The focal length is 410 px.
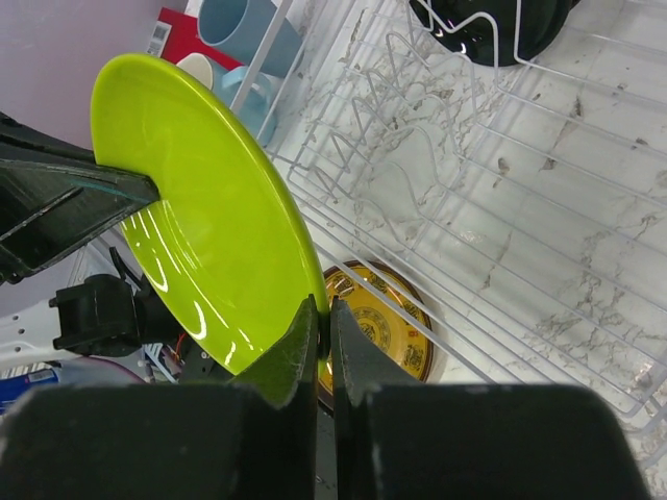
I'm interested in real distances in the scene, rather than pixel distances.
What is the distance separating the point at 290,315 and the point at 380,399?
0.15m

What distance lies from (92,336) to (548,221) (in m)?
0.46

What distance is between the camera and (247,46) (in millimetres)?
418

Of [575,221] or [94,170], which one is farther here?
[575,221]

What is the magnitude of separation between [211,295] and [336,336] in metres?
0.13

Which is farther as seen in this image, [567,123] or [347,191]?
[347,191]

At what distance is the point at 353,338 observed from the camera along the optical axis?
0.10 m

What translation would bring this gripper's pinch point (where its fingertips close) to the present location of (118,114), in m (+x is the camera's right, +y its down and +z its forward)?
(-0.090, -0.080, 0.025)

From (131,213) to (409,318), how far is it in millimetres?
248

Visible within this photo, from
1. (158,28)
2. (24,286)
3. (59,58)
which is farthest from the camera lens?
(24,286)

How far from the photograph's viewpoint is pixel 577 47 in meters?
0.32

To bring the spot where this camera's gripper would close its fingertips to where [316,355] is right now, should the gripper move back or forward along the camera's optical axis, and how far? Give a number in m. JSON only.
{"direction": "back", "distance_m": 0.057}

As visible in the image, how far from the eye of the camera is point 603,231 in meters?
0.30

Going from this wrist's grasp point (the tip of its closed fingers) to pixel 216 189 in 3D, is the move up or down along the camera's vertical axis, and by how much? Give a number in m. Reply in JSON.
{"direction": "up", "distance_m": 0.048}

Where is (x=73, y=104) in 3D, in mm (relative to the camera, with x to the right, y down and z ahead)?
(-402, -228, 628)

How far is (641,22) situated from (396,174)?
0.22 metres

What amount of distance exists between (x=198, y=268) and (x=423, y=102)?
28.2 cm

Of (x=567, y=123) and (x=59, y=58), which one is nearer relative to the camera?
(x=567, y=123)

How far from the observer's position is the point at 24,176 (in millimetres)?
194

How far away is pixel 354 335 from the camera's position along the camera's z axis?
0.10m

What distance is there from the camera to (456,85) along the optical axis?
1.236ft

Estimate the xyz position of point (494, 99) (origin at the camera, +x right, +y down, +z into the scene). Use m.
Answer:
(0.144, -0.134, 0.357)

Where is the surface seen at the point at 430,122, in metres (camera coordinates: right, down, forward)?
(0.095, -0.123, 0.388)

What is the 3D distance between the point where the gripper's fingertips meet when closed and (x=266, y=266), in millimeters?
43

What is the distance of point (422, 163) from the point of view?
38.9cm

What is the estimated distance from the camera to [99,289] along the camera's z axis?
45.0 centimetres

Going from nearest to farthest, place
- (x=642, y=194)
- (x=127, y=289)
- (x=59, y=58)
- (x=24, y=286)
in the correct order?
1. (x=642, y=194)
2. (x=127, y=289)
3. (x=59, y=58)
4. (x=24, y=286)
